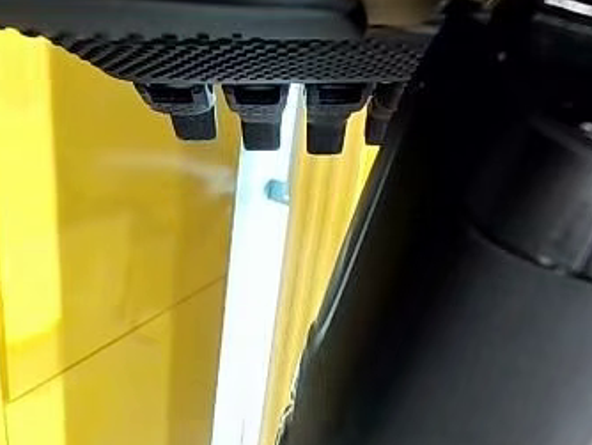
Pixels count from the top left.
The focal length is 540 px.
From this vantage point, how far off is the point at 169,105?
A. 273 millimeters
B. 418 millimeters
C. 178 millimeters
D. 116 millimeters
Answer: D
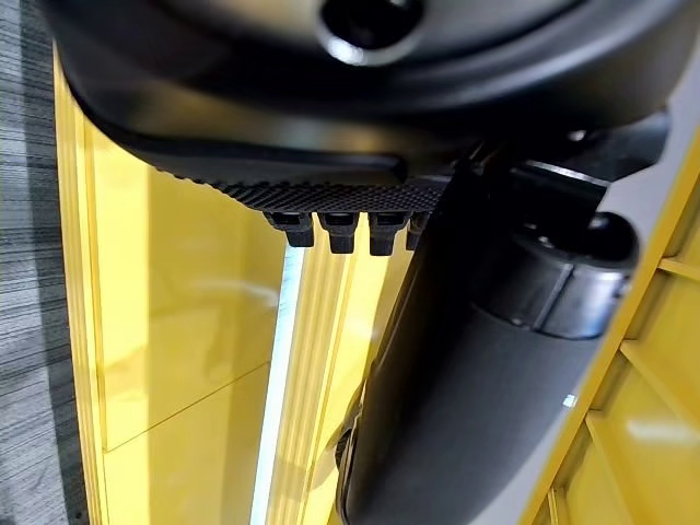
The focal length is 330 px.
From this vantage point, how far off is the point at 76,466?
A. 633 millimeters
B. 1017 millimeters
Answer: A
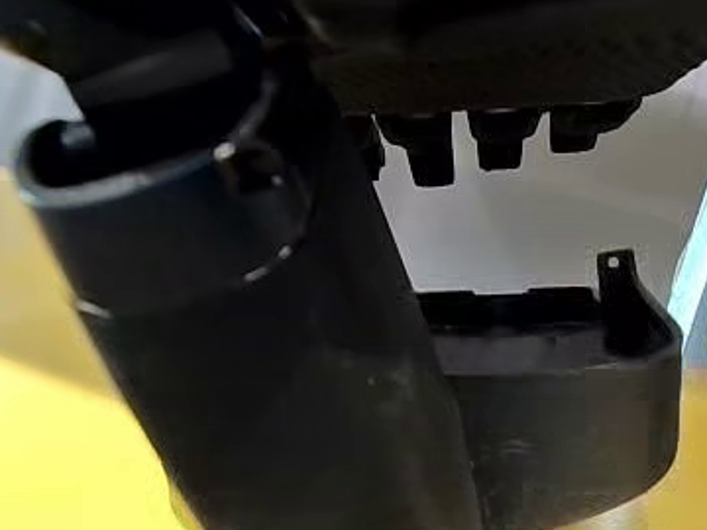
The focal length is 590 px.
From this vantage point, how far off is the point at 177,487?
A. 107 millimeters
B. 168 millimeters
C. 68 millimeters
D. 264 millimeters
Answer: C
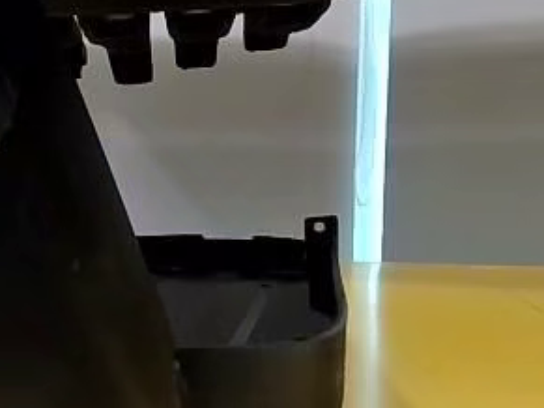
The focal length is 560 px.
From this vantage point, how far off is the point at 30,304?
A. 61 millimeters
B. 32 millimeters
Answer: A
